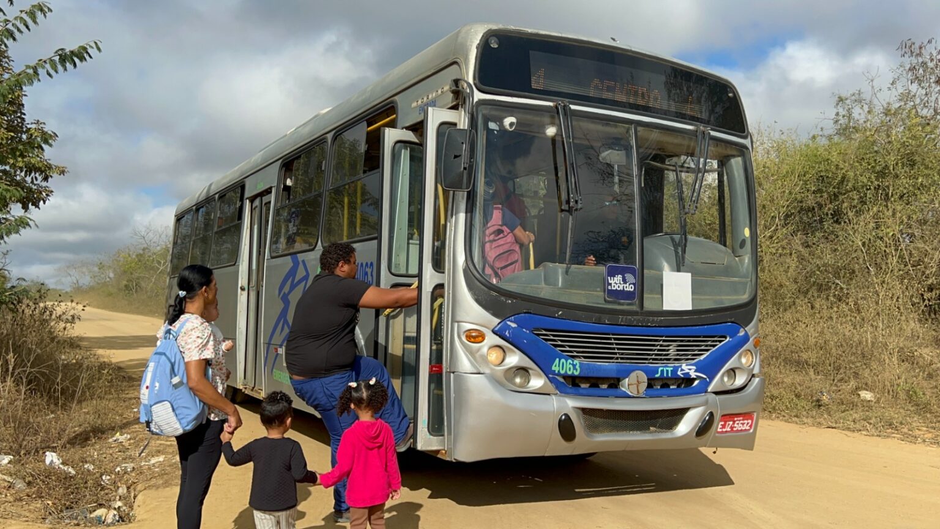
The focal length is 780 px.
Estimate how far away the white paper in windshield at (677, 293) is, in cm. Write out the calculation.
Edges: (677, 271), (677, 310)
Physical size: about 27.6 cm
Size in the image = 310 - 271 = 39 px
Distance from the camera = focal length * physical size / size in the image = 780 * 27.6 / 39 = 552.0 cm
